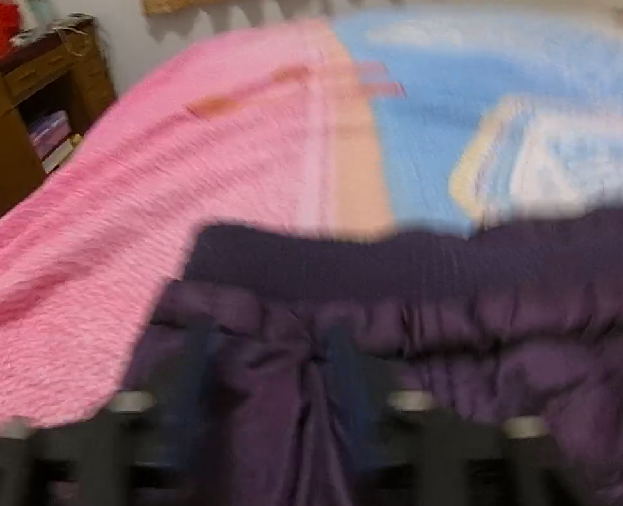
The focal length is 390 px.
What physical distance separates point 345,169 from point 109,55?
2.126 meters

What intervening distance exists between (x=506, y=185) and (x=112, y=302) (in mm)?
308

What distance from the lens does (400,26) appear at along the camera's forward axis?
0.781 m

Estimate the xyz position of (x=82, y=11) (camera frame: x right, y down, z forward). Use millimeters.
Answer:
(-1230, -1331, 1608)

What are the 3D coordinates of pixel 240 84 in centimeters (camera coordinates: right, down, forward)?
(-10.2, -25.1, 54.5)

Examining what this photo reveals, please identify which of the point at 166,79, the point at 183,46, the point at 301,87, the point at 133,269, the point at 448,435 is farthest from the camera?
the point at 183,46

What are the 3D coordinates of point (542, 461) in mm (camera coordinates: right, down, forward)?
(46, 40, 59)

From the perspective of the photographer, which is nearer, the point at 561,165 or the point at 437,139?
the point at 561,165

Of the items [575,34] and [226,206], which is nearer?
[226,206]

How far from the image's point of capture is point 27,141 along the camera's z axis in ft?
4.008

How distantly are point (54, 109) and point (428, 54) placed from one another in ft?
5.989

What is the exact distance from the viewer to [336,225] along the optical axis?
11.12 inches

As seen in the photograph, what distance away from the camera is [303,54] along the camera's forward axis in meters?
0.671

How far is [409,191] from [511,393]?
0.642ft

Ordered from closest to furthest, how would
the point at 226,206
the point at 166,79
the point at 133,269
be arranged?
1. the point at 133,269
2. the point at 226,206
3. the point at 166,79

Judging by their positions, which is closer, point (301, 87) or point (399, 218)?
point (399, 218)

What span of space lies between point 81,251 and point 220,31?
1921 millimetres

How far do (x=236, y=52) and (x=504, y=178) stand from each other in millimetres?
662

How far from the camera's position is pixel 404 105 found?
41.6 cm

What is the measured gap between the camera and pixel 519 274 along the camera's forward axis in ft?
0.541

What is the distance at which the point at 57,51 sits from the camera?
136.3 cm

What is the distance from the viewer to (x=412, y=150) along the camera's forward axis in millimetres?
349

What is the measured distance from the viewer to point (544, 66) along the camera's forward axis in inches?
19.13
